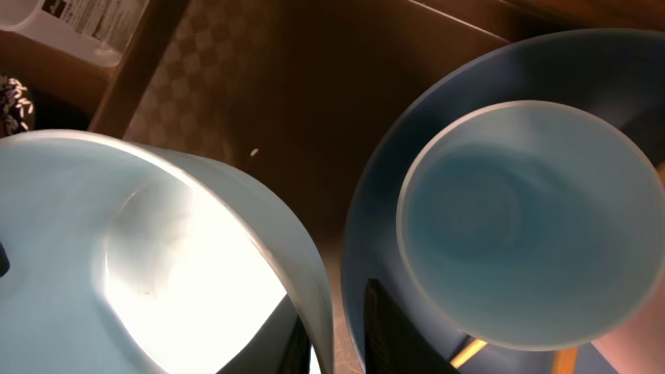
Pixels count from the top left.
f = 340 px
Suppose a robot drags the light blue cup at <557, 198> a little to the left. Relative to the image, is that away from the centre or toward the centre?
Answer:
toward the centre
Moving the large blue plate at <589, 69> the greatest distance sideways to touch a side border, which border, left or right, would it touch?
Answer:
left
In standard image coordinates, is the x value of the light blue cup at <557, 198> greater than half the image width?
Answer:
yes
